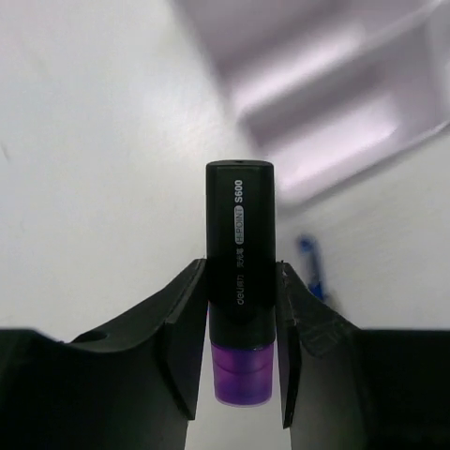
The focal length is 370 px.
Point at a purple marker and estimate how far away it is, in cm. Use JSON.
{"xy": [240, 187], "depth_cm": 12.9}
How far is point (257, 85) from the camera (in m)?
0.24
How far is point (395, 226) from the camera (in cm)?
25.4
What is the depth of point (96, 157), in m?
0.25
